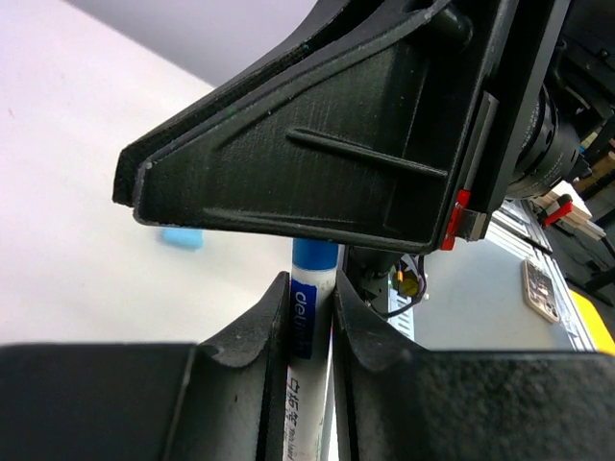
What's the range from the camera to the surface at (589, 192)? Roughly 3859 millimetres
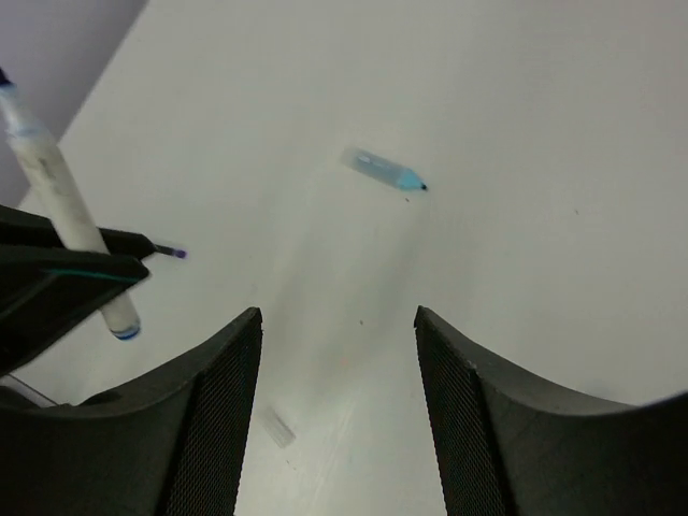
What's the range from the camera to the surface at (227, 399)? Roughly 103 millimetres
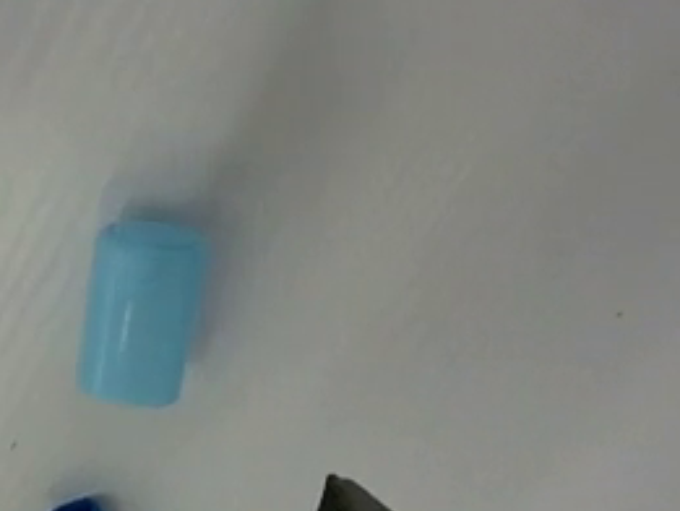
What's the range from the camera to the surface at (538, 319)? Roughly 250 millimetres
